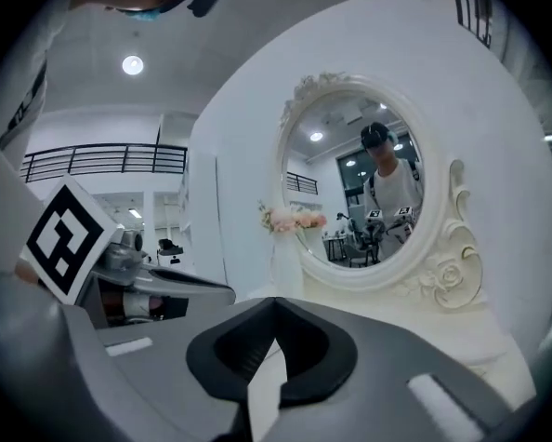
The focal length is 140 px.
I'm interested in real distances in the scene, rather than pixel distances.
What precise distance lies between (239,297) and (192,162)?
1.238m

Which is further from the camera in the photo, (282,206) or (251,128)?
(251,128)

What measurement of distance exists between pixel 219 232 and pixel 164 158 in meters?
3.541

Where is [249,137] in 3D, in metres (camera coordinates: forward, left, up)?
(0.795, 0.163, 0.519)

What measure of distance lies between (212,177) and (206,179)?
56 millimetres

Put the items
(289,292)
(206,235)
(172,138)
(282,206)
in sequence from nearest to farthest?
(289,292)
(282,206)
(206,235)
(172,138)

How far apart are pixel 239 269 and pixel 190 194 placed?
0.762m

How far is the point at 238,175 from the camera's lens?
0.914 m

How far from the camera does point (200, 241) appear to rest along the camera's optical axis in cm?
108.6

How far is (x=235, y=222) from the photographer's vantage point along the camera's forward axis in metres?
0.957

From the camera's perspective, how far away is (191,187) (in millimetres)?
1107

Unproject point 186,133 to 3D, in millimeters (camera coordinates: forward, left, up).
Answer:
(3846, 2998, 2968)

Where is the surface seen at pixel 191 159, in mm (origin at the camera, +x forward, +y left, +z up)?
(1134, 774, 573)

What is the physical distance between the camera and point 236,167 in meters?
0.933

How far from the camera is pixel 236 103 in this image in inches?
37.12

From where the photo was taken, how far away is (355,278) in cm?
32.8

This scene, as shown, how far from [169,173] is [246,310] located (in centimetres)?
411.2

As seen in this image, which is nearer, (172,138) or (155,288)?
(155,288)

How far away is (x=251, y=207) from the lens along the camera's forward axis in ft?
2.613

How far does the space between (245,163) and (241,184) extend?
14.0cm

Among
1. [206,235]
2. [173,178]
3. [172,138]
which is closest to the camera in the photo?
[206,235]

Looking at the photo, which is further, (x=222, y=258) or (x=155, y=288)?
(x=222, y=258)

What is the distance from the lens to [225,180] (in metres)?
1.082
